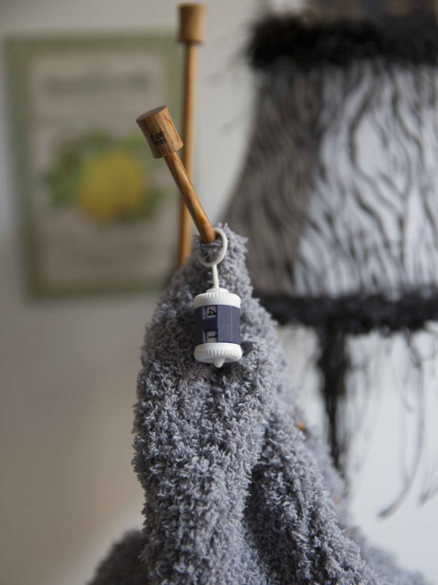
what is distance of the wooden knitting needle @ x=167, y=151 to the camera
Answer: About 29.3 cm.
